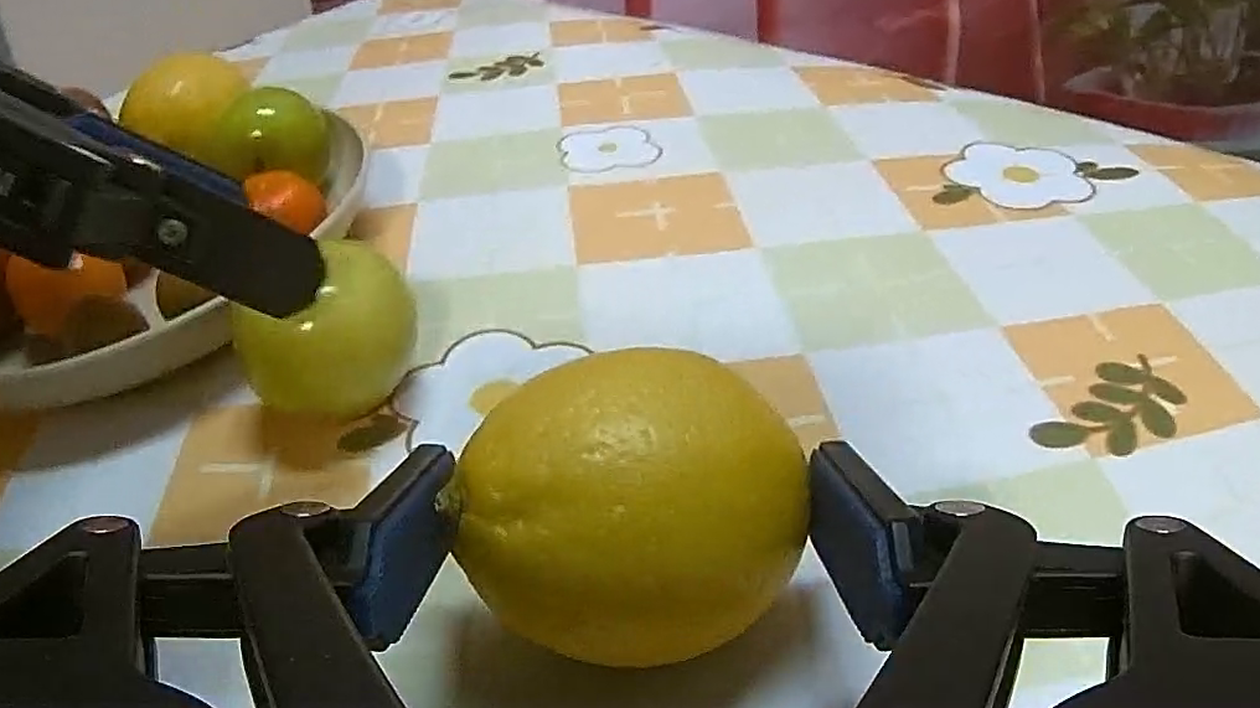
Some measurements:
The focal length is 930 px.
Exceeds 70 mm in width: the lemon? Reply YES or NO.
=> NO
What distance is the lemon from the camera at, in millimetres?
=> Estimated at 114 mm.
